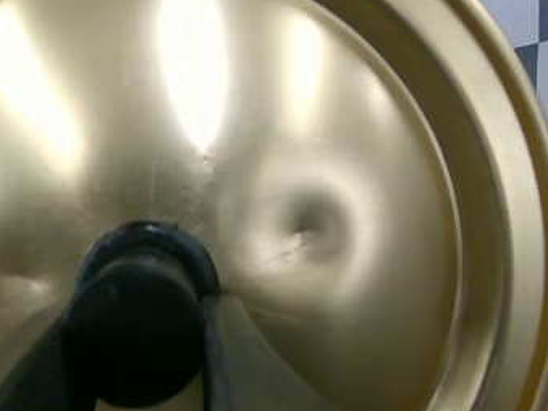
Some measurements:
[INFO] the spot at pixel 409,283 distance from lens: 6 inches.
[INFO] the spot at pixel 99,172 distance from lens: 6 inches.
[INFO] the spot at pixel 175,94 distance from lens: 6 inches.
[INFO] the spot at pixel 503,159 distance from lens: 6 inches.
[INFO] the spot at pixel 309,5 distance from lens: 6 inches.
[INFO] the spot at pixel 432,81 distance from lens: 6 inches.
